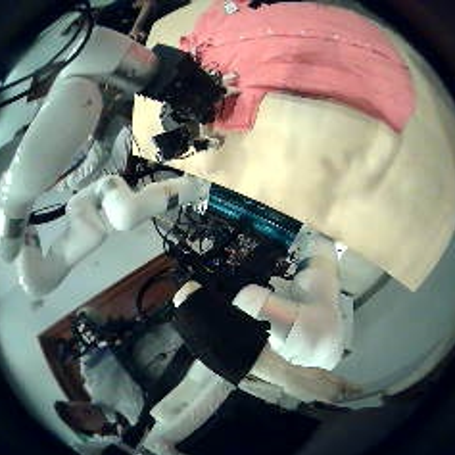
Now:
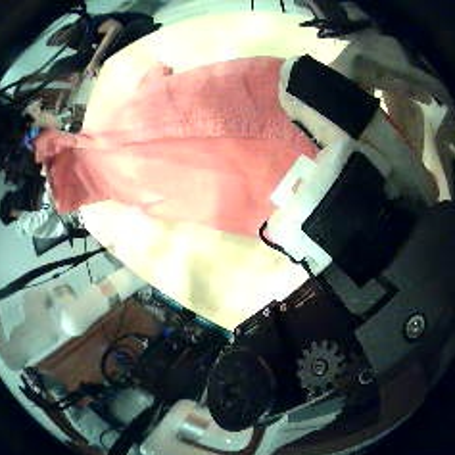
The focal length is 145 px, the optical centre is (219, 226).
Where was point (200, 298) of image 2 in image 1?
[270, 179]
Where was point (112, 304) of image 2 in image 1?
[170, 206]
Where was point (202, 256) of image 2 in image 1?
[277, 128]
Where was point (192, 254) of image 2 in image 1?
[267, 128]
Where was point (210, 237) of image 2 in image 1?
[284, 108]
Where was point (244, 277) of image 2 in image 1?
[317, 142]
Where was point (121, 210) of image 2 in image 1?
hidden
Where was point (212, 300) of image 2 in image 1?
[283, 178]
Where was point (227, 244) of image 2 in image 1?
[300, 112]
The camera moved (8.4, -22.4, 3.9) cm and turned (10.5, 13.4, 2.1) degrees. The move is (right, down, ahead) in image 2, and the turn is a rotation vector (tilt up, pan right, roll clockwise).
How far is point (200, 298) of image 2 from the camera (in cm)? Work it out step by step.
Same point in image 1: (270, 179)
Lens distortion: too large to triangulate
Depth by eye ≈ 32.1 cm
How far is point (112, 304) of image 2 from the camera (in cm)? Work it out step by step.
Same point in image 1: (170, 206)
Lens distortion: too large to triangulate
Depth by eye ≈ 33.4 cm
